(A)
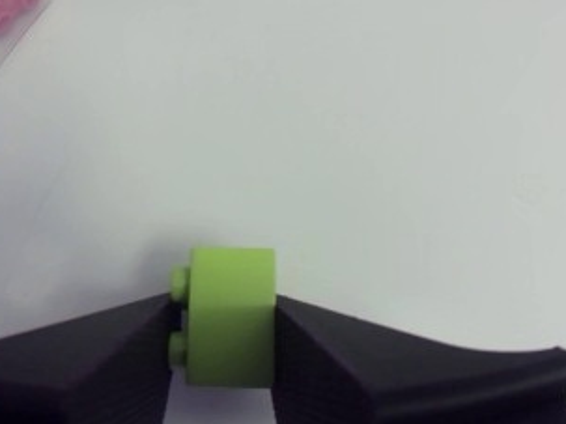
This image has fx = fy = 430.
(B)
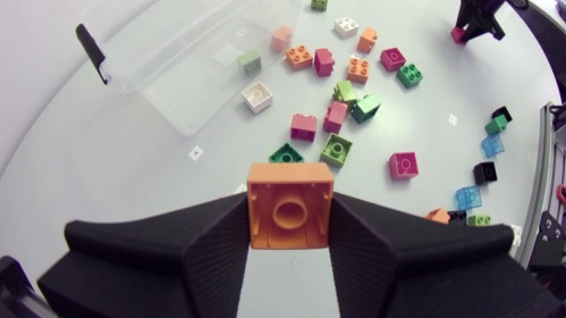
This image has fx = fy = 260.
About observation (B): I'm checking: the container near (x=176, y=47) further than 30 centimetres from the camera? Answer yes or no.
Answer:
No.
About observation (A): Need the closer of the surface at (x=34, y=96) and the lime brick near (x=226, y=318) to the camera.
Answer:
The lime brick near (x=226, y=318).
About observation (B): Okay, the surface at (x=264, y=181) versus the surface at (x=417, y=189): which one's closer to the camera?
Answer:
The surface at (x=264, y=181).
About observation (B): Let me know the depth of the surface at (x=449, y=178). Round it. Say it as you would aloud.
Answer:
Thirty-two centimetres.
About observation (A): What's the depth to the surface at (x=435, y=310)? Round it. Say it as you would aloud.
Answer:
Thirteen centimetres.
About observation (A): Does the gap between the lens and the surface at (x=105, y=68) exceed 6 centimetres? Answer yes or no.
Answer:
Yes.
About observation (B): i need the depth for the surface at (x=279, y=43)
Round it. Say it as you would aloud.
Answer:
Thirty-five centimetres.
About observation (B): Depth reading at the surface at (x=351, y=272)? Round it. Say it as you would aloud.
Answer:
Seven centimetres.
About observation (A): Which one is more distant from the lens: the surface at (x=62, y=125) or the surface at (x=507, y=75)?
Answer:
The surface at (x=507, y=75).
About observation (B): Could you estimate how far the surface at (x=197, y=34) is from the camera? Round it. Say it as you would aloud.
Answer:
Nineteen centimetres.
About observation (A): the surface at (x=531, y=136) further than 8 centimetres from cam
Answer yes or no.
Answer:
Yes.
